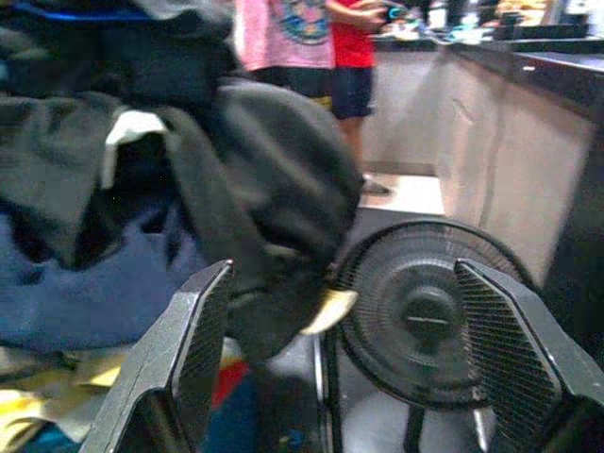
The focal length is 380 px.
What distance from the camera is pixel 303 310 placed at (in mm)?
269

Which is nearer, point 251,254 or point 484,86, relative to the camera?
point 251,254

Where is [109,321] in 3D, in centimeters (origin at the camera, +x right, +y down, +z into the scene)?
(-10.6, 5.5, 20.7)

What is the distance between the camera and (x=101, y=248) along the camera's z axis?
0.212 metres

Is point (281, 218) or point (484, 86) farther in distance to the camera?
point (484, 86)

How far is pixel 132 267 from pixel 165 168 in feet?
0.222

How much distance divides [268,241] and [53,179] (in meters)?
0.127

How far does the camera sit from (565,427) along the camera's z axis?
66mm

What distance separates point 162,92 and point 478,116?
41.12 inches

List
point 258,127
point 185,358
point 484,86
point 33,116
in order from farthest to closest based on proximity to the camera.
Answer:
point 484,86 > point 258,127 > point 33,116 > point 185,358

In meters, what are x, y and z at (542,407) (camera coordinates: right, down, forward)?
(0.043, 0.034, 0.068)

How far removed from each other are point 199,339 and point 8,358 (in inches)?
9.40

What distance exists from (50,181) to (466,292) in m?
0.210

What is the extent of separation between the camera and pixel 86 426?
0.233 metres

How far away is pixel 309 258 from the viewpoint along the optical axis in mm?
267

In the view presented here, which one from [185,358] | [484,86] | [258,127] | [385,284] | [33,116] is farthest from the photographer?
[484,86]

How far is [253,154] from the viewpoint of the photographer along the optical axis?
0.815 feet

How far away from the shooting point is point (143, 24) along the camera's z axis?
21.7 cm

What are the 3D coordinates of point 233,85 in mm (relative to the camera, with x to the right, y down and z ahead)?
(-46, -91, 253)

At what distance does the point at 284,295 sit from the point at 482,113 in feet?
3.210

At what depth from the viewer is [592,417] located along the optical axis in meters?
0.063

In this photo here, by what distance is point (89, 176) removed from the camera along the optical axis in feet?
0.681
